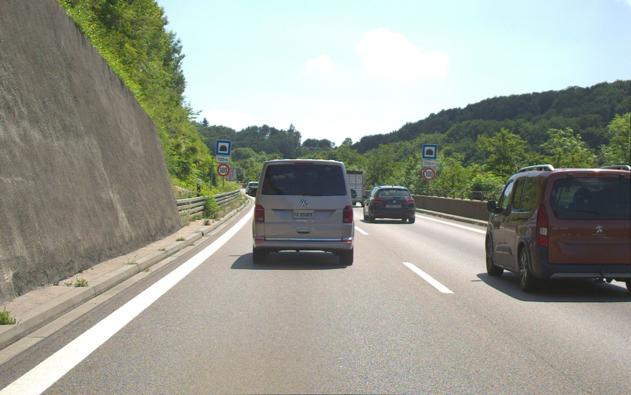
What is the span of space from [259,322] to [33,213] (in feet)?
12.7

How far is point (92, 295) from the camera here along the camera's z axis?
1393cm

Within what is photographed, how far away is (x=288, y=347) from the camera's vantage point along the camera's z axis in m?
10.3

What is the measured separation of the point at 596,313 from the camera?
45.1 ft

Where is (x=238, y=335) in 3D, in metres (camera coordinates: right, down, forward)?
(-0.75, 1.39, 11.12)

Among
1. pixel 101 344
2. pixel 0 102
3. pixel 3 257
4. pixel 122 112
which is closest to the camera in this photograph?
pixel 101 344

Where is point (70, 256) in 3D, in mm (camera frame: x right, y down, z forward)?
(-3421, 881, 15840)

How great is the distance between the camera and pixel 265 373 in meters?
8.97

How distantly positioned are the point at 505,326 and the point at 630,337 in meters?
1.36

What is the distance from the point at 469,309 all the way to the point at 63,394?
686 cm

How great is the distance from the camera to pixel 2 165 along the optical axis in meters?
13.5

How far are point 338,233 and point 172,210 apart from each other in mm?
10114

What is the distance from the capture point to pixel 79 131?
62.1ft

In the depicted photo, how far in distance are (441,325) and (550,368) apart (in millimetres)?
2887

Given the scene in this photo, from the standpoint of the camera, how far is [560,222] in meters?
14.9

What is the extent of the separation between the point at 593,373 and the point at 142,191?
16.1 metres

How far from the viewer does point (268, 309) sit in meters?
13.3

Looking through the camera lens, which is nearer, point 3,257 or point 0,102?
point 3,257

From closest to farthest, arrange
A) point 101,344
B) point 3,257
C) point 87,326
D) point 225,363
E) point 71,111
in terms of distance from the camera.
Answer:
point 225,363 → point 101,344 → point 87,326 → point 3,257 → point 71,111

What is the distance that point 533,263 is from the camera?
16271 mm

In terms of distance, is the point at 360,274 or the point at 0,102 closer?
the point at 0,102

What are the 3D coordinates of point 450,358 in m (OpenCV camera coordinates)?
(1.20, 1.44, 9.86)

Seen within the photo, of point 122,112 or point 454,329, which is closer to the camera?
point 454,329
